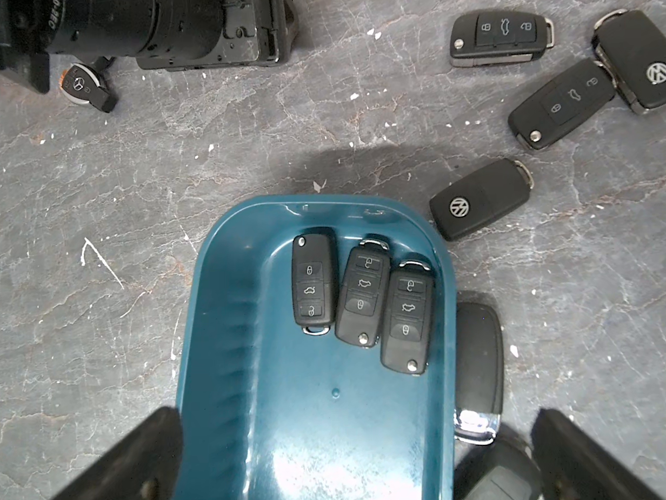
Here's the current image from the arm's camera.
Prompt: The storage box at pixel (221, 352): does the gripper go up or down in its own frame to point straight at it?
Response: Down

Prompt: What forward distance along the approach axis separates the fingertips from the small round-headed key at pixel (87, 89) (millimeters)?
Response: 310 mm

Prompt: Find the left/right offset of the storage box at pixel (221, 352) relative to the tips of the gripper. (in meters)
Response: Left by 0.100 m

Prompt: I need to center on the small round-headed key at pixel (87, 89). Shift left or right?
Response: Left

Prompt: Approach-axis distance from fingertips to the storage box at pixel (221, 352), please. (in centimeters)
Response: 12.4 cm

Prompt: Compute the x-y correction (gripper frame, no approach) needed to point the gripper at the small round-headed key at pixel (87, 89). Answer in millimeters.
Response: Left by 274 mm, up by 33 mm

